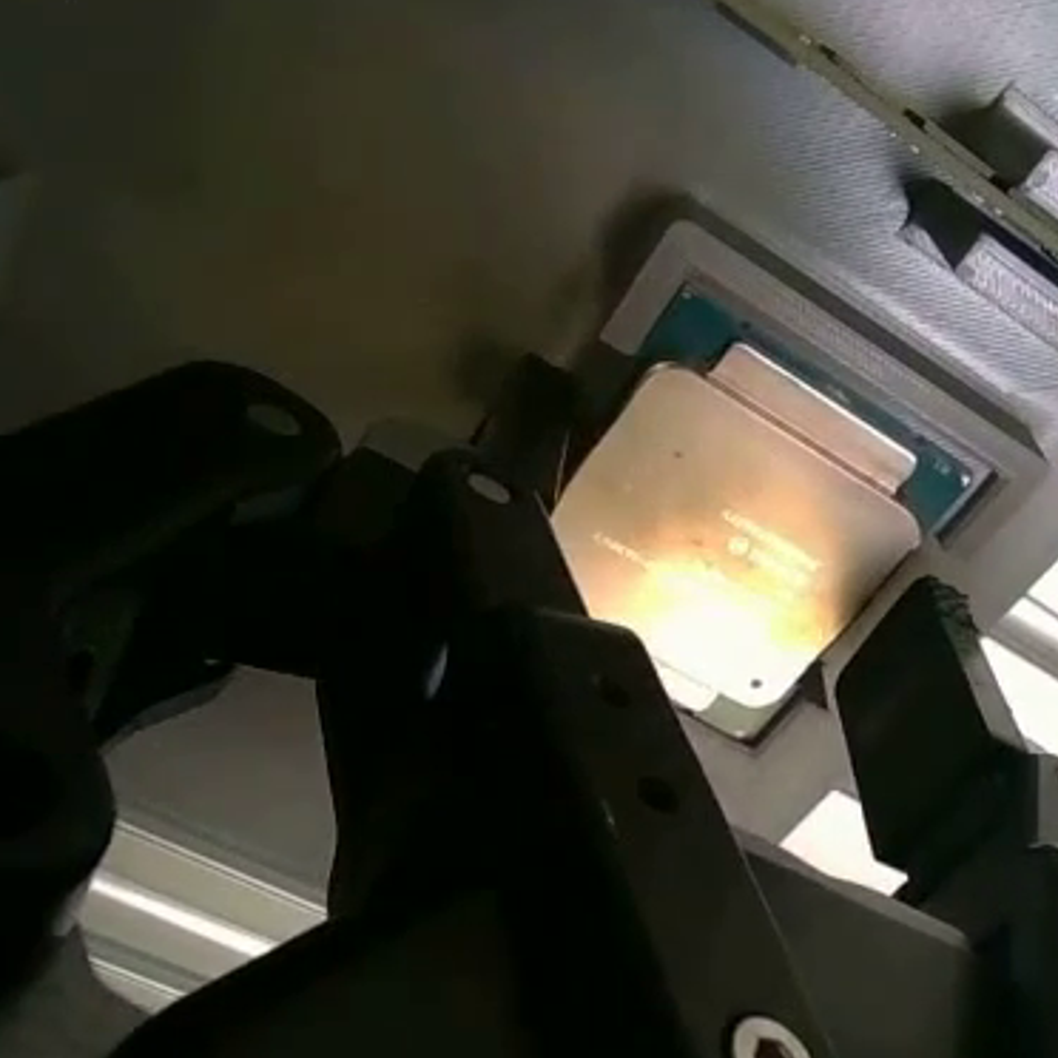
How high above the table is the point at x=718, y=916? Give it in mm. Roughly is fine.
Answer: 90
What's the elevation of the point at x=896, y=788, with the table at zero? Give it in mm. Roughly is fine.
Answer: 40
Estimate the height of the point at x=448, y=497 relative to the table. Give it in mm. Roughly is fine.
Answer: 44
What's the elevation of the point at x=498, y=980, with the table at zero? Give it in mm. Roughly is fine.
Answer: 92
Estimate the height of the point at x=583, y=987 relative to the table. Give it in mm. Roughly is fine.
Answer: 95
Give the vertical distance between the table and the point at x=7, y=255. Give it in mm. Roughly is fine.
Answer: 0
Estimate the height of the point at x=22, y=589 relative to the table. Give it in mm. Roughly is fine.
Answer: 77
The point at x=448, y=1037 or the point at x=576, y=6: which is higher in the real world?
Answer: point at x=448, y=1037
